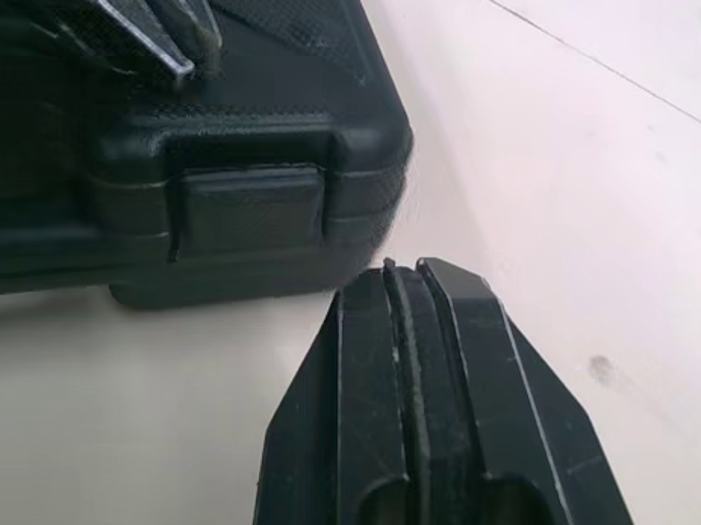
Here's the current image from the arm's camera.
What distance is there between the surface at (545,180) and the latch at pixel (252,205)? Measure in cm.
11.9 cm.
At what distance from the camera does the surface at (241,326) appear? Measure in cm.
15.0 cm.
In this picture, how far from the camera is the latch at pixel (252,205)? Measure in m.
0.124 m.
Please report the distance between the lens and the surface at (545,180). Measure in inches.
8.0 in.
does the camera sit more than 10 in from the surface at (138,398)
No.
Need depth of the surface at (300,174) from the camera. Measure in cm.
12.3 cm.
